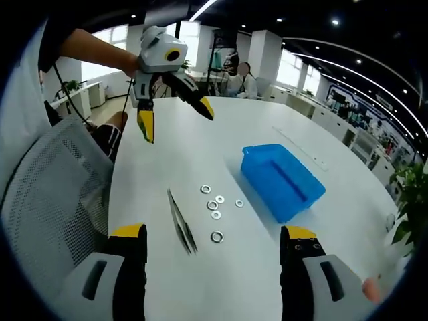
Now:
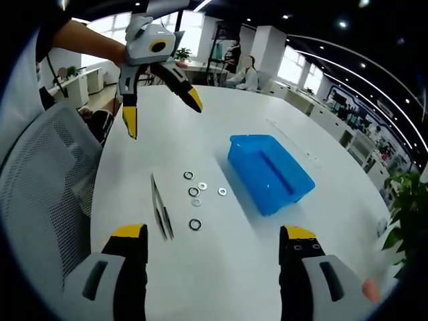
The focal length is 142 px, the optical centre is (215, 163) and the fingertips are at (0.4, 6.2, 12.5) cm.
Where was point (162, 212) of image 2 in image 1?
[183, 228]
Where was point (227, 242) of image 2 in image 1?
[248, 252]
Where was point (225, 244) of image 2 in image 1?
[247, 254]
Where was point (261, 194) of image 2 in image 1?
[276, 203]
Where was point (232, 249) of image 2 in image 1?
[253, 258]
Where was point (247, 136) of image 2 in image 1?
[258, 146]
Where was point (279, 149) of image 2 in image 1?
[290, 157]
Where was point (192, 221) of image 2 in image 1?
[214, 234]
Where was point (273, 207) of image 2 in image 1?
[288, 215]
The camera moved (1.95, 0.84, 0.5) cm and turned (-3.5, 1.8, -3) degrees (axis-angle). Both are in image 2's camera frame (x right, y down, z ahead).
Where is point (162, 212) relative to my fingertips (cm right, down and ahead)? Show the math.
Same point in image 1: (183, 228)
Lens distortion: too large to triangulate
Depth ~ 19.0 cm
Right of the camera ~ -7.9 cm
Down from the camera ~ 7.3 cm
Offset = (right, down, depth) - fingertips = (-7.9, 7.3, 19.0) - (0.4, 6.2, 12.5) = (-8.3, 1.1, 6.5) cm
Between the fingers? no
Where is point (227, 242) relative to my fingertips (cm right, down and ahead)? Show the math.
Same point in image 1: (248, 252)
Lens distortion: too large to triangulate
Depth ~ 17.7 cm
Right of the camera ~ 1.6 cm
Down from the camera ~ 11.1 cm
Offset = (right, down, depth) - fingertips = (1.6, 11.1, 17.7) - (0.4, 6.2, 12.5) = (1.2, 4.9, 5.2) cm
Between the fingers? no
